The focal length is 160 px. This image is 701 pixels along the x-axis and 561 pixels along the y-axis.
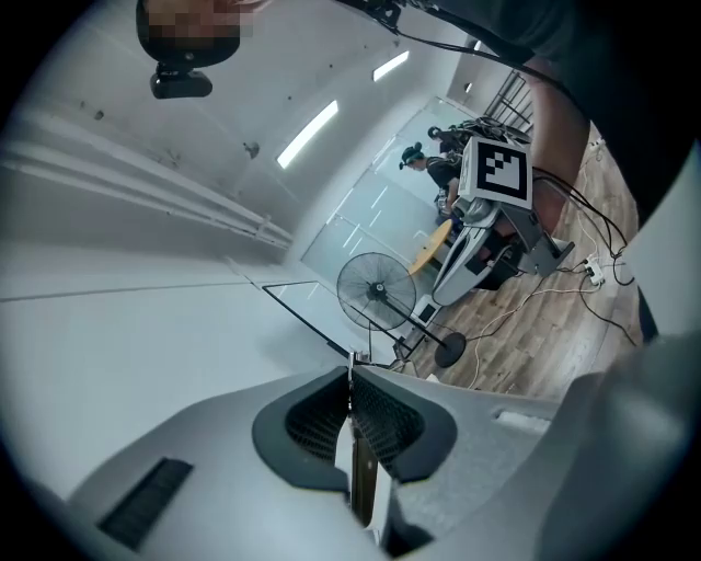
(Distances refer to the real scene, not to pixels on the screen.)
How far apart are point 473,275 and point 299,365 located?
1.182 meters

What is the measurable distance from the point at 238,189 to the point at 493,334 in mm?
3802

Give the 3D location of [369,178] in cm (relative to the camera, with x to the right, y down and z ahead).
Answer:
(36.7, -199.2, 290.3)

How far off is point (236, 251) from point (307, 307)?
69.60 inches

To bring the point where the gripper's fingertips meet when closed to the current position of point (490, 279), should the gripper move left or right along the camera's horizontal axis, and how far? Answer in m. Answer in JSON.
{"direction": "right", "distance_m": 0.175}

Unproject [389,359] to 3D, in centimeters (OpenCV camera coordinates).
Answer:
(53.9, 111.2, 215.0)

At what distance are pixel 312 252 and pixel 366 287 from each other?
5.734 ft

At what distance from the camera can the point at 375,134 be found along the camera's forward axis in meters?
2.842

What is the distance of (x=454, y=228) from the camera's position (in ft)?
8.083

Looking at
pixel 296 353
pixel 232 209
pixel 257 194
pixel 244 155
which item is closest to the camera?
pixel 296 353

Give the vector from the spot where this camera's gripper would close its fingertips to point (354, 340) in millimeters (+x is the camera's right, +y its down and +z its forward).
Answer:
(20, 412, 1131)

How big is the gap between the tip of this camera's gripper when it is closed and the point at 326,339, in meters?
0.971

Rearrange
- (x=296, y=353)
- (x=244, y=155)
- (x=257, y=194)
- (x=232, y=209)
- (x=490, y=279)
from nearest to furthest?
1. (x=490, y=279)
2. (x=296, y=353)
3. (x=232, y=209)
4. (x=244, y=155)
5. (x=257, y=194)

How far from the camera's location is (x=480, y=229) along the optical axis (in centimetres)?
16.3

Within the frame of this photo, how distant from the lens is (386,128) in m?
2.821

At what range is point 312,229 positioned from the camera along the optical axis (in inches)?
118.18

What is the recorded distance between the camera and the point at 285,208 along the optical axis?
301.0 centimetres

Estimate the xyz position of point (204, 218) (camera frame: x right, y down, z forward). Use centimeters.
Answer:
(-141.6, -60.0, 123.6)

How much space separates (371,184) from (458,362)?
312.5cm

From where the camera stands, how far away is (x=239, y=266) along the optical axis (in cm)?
180.5

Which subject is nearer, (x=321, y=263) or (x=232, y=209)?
(x=232, y=209)

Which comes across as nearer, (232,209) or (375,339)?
(232,209)

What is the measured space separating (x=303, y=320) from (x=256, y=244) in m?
2.815

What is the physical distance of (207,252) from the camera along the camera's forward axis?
1567 mm

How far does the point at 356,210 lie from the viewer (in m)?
2.937

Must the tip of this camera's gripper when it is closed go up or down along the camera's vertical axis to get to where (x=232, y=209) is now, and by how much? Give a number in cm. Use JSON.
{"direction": "up", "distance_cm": 83.0}
